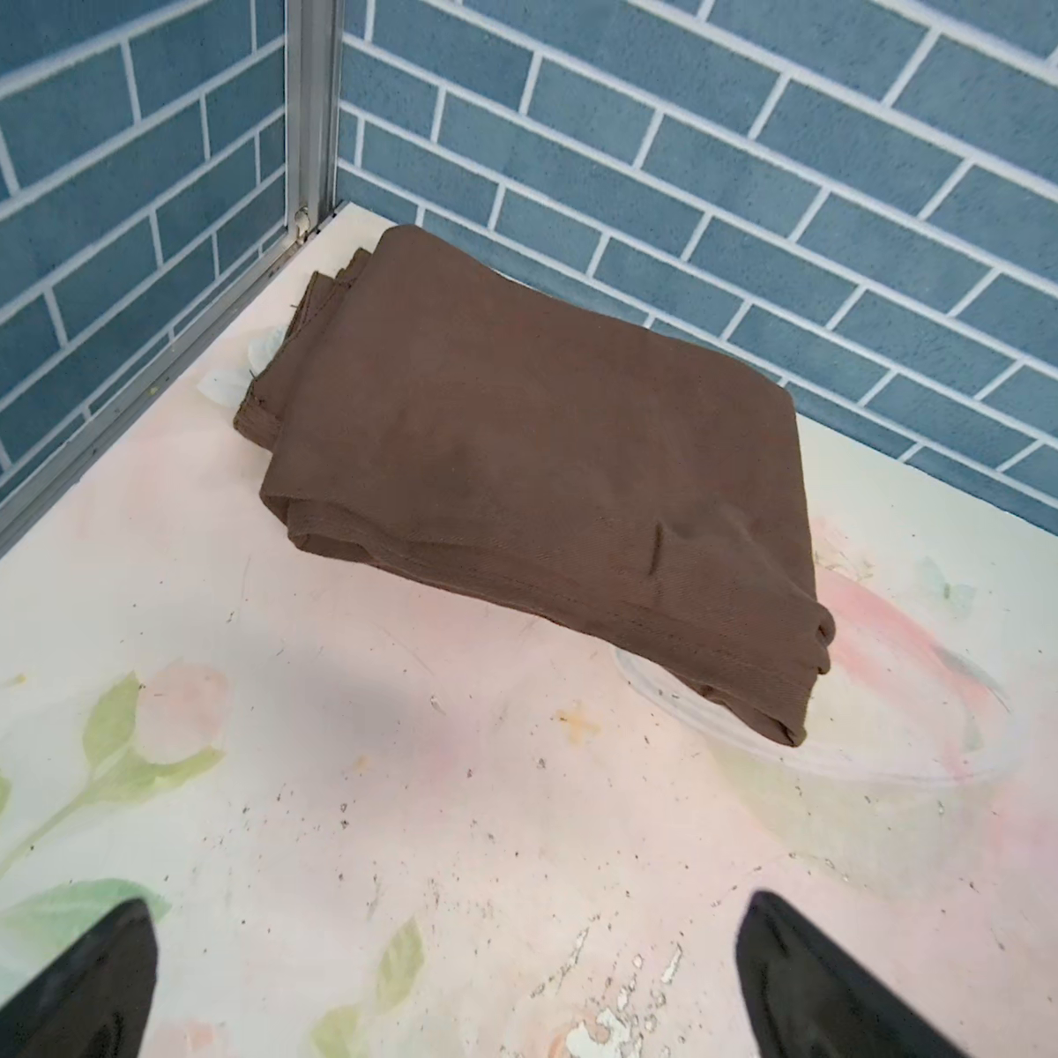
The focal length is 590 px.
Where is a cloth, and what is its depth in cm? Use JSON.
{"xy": [515, 450], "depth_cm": 34.4}
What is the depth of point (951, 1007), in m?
0.285
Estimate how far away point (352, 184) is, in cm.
52.2
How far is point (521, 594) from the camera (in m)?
0.316
